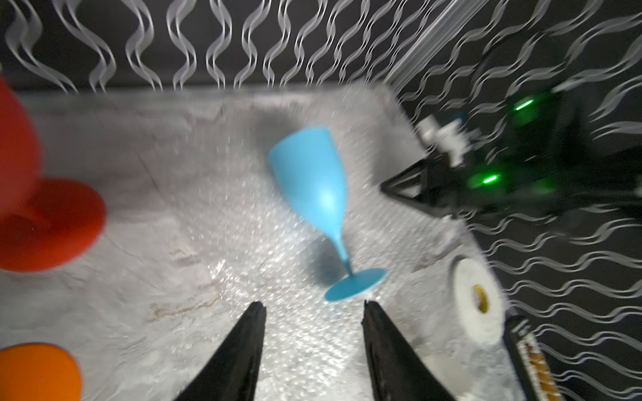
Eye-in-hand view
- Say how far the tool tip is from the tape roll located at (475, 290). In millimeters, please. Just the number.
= 428
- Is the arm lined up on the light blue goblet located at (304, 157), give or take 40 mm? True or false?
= true
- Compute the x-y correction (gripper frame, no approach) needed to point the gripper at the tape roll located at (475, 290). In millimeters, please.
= 282 right, then 237 down
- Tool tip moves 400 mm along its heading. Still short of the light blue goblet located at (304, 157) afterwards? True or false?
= false
